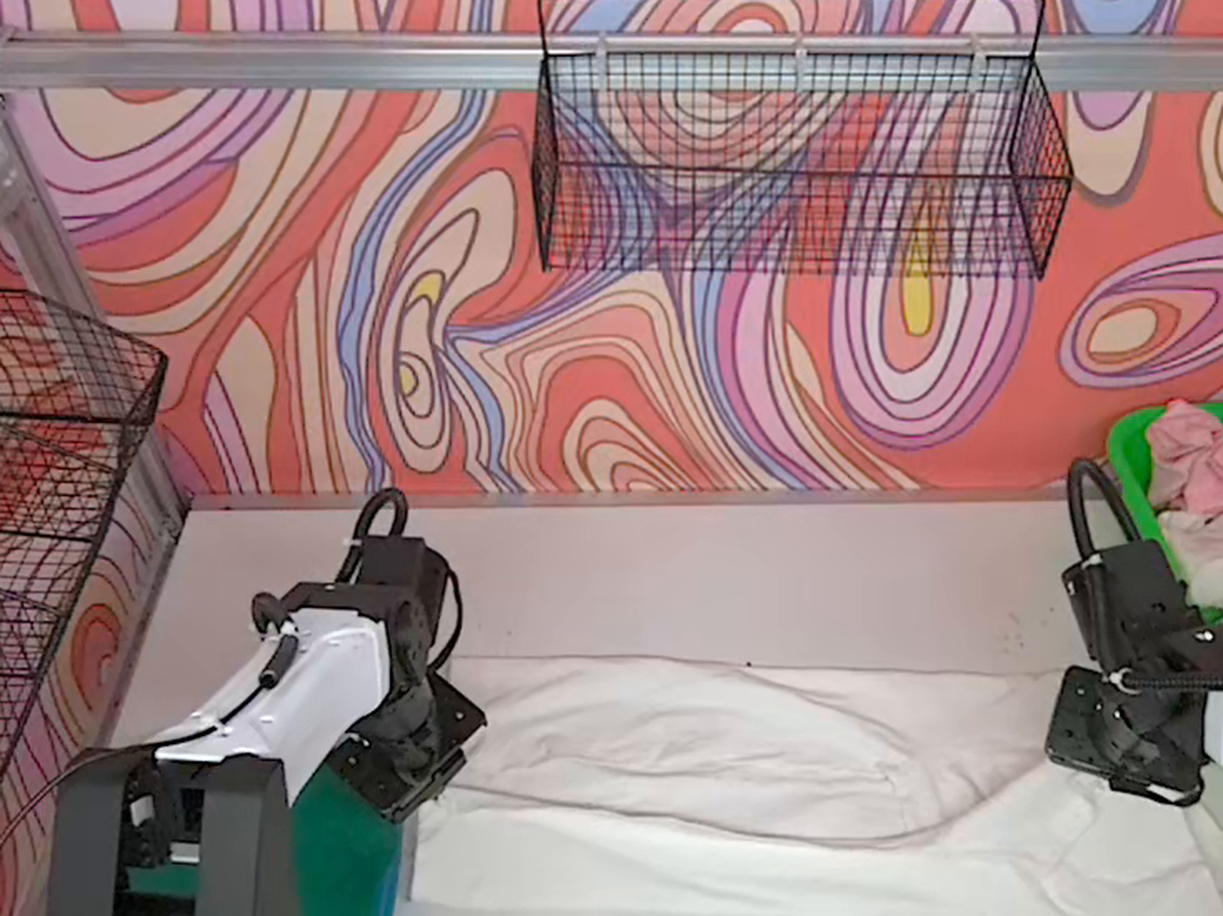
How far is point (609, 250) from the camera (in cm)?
108.0
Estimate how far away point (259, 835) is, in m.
0.52
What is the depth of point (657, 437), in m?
1.23
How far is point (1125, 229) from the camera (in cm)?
105.6
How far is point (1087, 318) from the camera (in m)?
1.14
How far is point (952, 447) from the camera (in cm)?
123.9
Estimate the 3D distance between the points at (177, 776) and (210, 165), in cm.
66.0
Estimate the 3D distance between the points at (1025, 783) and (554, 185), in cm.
59.0
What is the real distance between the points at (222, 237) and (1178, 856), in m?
0.94
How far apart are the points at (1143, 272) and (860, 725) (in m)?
0.48
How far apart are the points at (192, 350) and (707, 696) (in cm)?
58.1
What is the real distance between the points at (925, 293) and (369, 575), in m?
0.59
